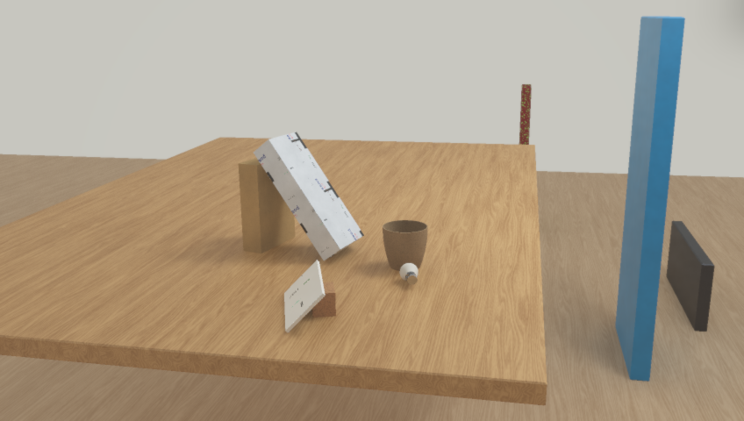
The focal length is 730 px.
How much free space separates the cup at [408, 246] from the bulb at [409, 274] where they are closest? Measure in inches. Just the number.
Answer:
1
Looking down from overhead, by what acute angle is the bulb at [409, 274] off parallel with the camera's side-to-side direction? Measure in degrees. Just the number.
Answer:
84
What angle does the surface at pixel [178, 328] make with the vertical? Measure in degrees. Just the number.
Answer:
90
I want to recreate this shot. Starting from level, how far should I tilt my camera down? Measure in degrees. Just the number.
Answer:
15
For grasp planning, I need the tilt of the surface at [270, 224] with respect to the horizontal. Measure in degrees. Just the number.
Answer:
90
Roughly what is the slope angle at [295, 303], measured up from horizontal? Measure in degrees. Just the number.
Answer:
45
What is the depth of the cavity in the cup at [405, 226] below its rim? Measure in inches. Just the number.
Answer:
3
